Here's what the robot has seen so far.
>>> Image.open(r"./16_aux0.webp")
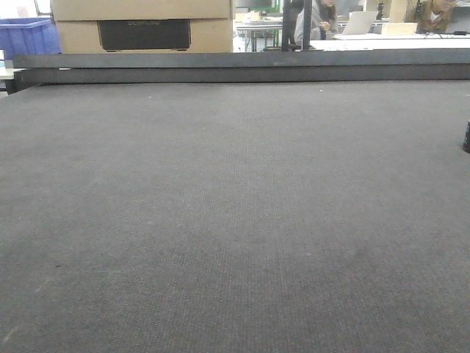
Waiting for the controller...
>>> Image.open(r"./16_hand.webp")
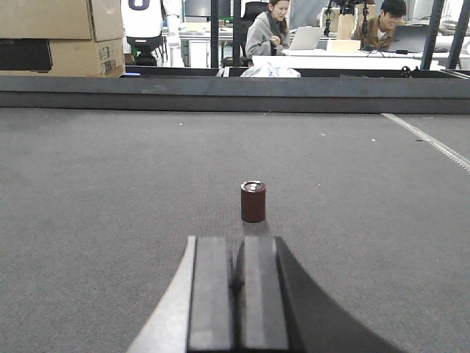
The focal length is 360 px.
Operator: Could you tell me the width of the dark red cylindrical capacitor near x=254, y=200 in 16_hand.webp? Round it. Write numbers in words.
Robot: Three centimetres.
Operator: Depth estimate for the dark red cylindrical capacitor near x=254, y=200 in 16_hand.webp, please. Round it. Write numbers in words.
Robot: Forty-two centimetres.
